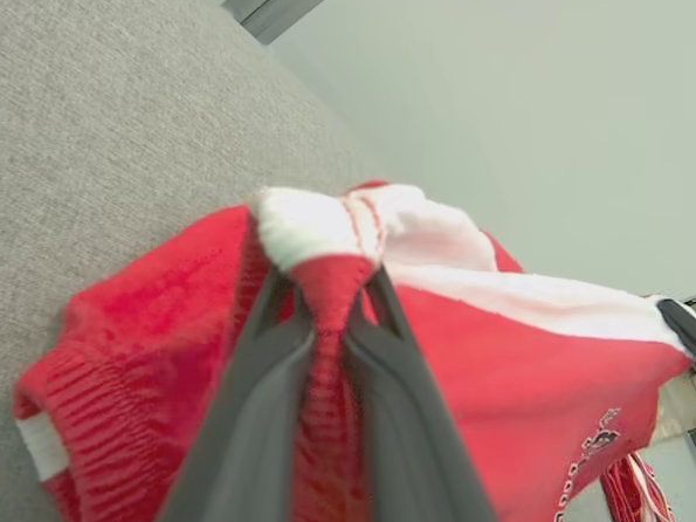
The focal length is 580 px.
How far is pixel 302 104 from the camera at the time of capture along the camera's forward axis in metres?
0.368

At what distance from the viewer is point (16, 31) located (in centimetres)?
18.7

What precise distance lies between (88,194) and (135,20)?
11.1cm

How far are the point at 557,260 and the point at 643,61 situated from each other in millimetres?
410

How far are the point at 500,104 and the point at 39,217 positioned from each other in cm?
71.6

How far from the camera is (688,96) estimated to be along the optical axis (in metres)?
0.794

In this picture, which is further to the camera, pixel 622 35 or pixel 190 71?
pixel 622 35

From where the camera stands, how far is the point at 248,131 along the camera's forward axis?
0.933 feet

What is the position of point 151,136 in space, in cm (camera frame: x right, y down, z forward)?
(-7.8, -5.0, 22.0)

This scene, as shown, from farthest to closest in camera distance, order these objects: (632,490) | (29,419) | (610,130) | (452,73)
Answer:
(610,130)
(452,73)
(632,490)
(29,419)

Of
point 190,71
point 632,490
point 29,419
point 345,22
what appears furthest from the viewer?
point 345,22

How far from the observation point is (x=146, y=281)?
174 millimetres

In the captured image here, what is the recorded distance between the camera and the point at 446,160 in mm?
855

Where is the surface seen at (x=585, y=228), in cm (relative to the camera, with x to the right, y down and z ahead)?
(40.8, -5.7, 100.1)

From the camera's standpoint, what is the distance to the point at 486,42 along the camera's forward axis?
70.5cm

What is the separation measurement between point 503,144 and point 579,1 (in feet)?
0.724

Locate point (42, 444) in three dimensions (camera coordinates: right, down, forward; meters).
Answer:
(-0.076, 0.046, 0.139)

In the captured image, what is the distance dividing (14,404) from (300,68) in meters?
0.640

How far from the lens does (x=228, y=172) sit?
9.92 inches

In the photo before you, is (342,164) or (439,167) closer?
(342,164)

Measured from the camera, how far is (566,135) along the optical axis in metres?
0.835

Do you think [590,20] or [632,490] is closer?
[632,490]

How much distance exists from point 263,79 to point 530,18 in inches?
18.79
